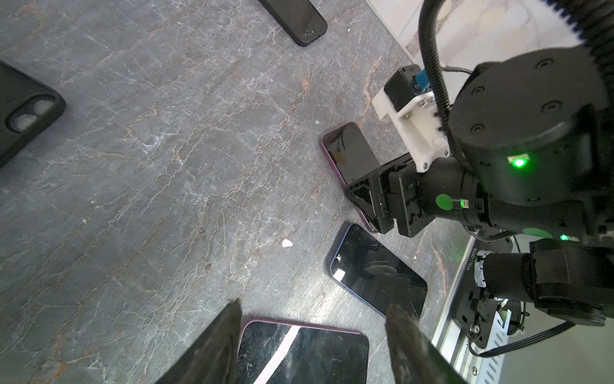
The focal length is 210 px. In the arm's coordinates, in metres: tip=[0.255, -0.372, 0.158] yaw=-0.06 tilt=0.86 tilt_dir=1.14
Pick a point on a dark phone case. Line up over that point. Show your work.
Dark phone case: pixel (303, 43)
Where the gripper would land: (256, 286)
Offset right in the image ≈ 0.044 m
Offset up in the image ≈ 0.321 m
Image right, in the arm's axes = (cos(yaw), sin(yaw)) = (cos(-0.06), sin(-0.06)) = (0.998, -0.060)
Image up, in the arm's axes = (-sin(yaw), cos(yaw)) = (0.060, 0.998)
Move = offset right × image right + offset up × image up = 0.044 × (0.998, -0.060) + 0.321 × (0.060, 0.998) = (0.063, 0.318) m
Target = tip + move = (0.255, -0.372) + (0.063, 0.318) = (0.318, -0.054) m
Length of the move = √(0.063² + 0.318²) = 0.324 m
Lined up before moving (within 0.02 m)? 0.324 ≥ 0.02, so no
